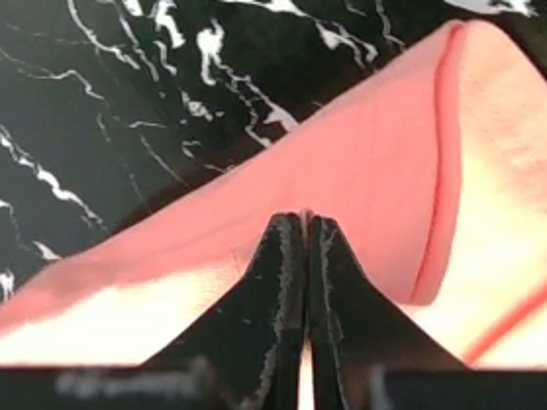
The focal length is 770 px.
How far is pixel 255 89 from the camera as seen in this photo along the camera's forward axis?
0.871 feet

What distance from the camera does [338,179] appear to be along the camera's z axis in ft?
0.84

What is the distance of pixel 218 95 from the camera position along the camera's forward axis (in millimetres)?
275

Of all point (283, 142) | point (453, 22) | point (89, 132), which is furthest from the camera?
point (89, 132)

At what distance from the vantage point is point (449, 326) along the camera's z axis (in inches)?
10.43

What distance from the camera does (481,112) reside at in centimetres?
22.4

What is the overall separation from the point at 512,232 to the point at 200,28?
12.5cm

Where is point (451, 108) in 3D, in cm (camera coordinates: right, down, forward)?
(5.3, -2.9, 22.6)

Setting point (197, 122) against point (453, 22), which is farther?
point (197, 122)

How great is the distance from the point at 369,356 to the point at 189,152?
0.712 feet

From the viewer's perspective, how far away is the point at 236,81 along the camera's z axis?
26.8cm

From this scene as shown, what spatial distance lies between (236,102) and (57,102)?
88 mm

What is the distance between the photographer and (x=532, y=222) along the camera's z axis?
23.2 cm

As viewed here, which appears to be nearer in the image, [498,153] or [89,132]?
[498,153]

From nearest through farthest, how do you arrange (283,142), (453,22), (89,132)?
(453,22) → (283,142) → (89,132)

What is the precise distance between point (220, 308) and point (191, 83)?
0.624 ft

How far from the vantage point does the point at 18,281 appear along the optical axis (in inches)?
15.13

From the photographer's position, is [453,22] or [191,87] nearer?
[453,22]

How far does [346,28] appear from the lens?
0.781ft

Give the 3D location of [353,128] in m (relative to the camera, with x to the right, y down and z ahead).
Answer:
(0.026, -0.025, 0.247)

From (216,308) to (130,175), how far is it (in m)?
0.22

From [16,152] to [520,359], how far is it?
22.7 cm

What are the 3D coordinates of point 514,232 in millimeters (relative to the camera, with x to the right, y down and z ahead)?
(75, 8, 236)
